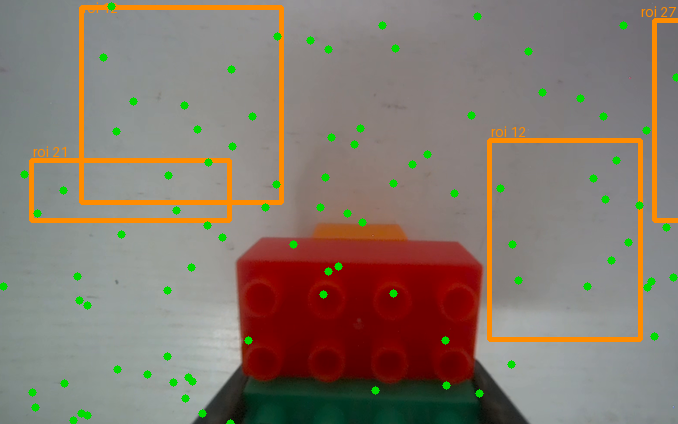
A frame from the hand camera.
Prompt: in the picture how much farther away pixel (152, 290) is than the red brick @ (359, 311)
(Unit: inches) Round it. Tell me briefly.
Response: Roughly 2 inches.

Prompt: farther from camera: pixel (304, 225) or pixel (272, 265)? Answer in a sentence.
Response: I think pixel (304, 225).

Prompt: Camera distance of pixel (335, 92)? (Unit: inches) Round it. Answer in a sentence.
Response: Pixel (335, 92) sits about 4 inches away.

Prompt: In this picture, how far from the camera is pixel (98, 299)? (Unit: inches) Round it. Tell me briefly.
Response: About 5 inches from the camera.

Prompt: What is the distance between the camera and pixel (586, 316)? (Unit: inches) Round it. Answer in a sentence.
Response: Its depth is about 5 inches.

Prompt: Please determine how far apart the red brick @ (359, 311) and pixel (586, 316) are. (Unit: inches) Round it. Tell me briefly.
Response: Somewhere around 4 inches.

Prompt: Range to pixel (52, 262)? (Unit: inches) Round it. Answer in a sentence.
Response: It's 5 inches away.

